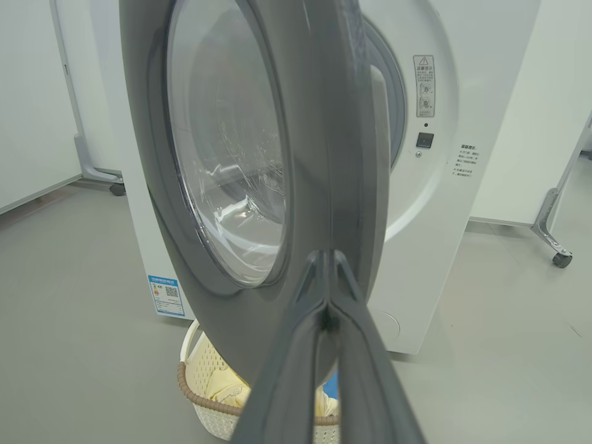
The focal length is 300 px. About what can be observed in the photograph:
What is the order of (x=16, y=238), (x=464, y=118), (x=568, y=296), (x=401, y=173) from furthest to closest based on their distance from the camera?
(x=16, y=238) > (x=568, y=296) > (x=401, y=173) > (x=464, y=118)

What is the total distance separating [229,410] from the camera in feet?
1.323

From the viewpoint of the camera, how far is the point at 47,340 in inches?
25.96

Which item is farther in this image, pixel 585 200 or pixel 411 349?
pixel 585 200

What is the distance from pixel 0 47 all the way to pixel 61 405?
3.325 ft

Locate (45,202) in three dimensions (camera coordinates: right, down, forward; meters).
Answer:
(-0.941, -0.074, 1.202)

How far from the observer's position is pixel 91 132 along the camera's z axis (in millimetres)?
1239

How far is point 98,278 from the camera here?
837 mm

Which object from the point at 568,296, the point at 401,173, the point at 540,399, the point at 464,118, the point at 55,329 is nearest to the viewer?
the point at 464,118

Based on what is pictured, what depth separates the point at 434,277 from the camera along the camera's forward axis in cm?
51.6

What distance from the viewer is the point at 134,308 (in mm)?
745

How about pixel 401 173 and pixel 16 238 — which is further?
pixel 16 238

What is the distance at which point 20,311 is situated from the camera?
0.725m

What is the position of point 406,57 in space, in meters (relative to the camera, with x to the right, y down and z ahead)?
(0.146, -0.219, 0.382)

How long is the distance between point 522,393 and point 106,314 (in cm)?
90.8

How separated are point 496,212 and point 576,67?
0.528 meters

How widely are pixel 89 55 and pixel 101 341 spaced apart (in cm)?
99.4

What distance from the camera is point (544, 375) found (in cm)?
60.3

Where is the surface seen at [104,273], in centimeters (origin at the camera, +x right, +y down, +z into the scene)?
(-50.9, 13.7, 85.6)

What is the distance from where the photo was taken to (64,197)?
1249mm

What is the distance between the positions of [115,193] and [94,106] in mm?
336

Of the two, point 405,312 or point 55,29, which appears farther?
point 55,29

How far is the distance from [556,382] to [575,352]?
135 millimetres
